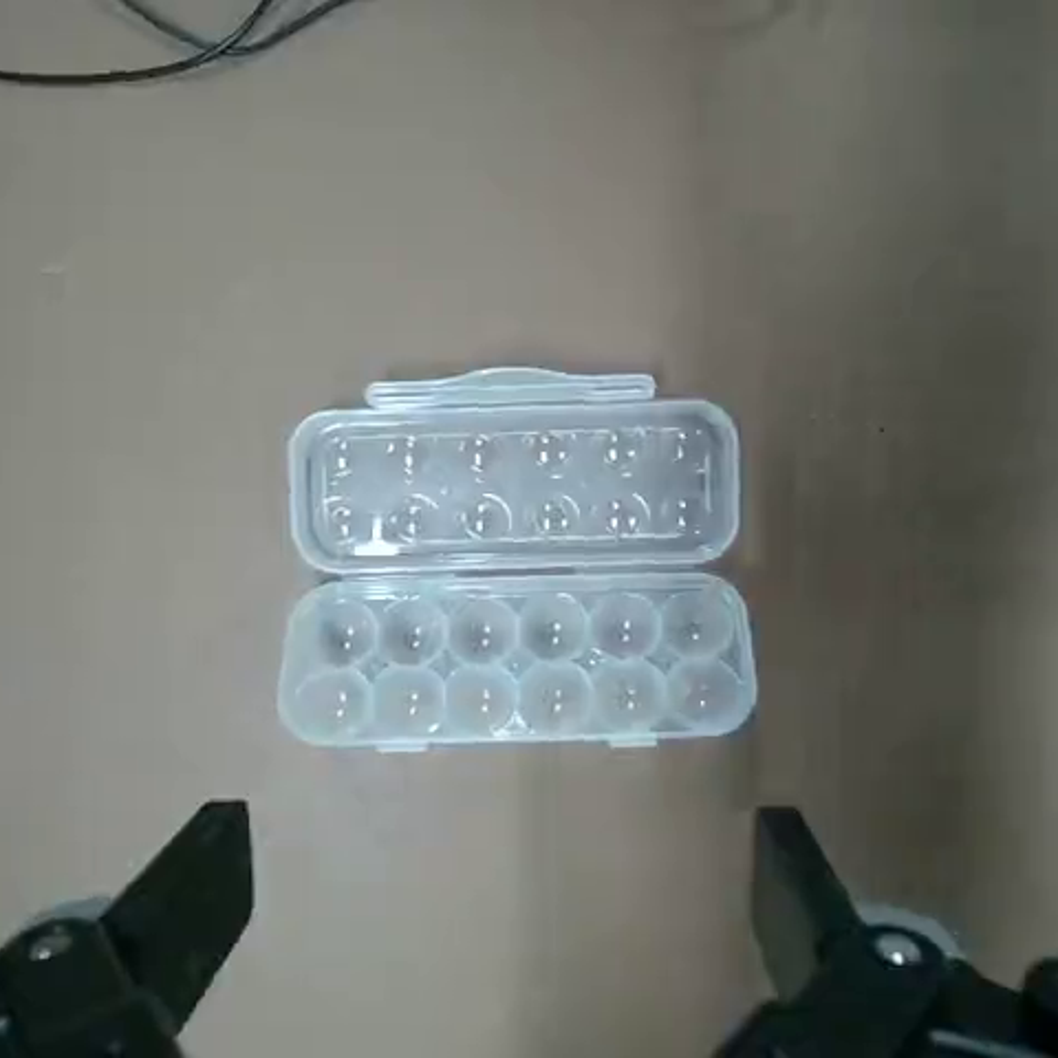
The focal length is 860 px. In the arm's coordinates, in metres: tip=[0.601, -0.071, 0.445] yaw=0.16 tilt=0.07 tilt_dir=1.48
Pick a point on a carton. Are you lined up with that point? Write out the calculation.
Carton: at (516, 567)
Going straight down, the gripper lands at: (540, 577)
Error right in the image ≈ -0.016 m
Error up in the image ≈ 0.007 m
Image right, in the arm's axes = (cos(yaw), sin(yaw)) = (cos(0.16), sin(0.16)) = (0.987, 0.159)
Image up, in the arm's axes = (-sin(yaw), cos(yaw)) = (-0.159, 0.987)
Move = error right × image right + error up × image up = -0.016 × (0.987, 0.159) + 0.007 × (-0.159, 0.987) = (-0.017, 0.004) m
Target = tip + move = (0.601, -0.071) + (-0.017, 0.004) = (0.584, -0.067) m
Length of the move = √((-0.017)² + 0.004²) = 0.017 m
Lined up (within 0.02 m)? 0.017 < 0.02, so yes
